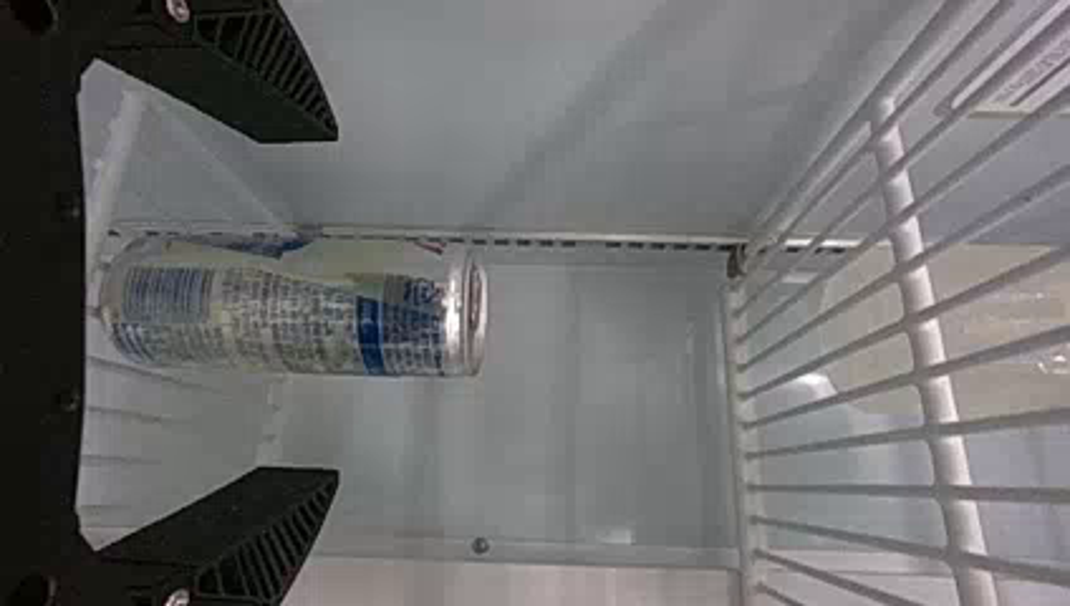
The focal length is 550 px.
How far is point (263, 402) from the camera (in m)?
0.325
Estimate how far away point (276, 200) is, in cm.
30.4
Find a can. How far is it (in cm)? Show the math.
Location: (225, 301)
Edge pixels: (101, 298), (485, 312)
Span in the image = √((485 - 101)² + (312 - 298)²) = 384 px
True span ≈ 13.7 cm
Depth = focal length × true span / span in the image = 550 × 13.7 / 384 = 19.6 cm
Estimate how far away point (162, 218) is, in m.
0.235
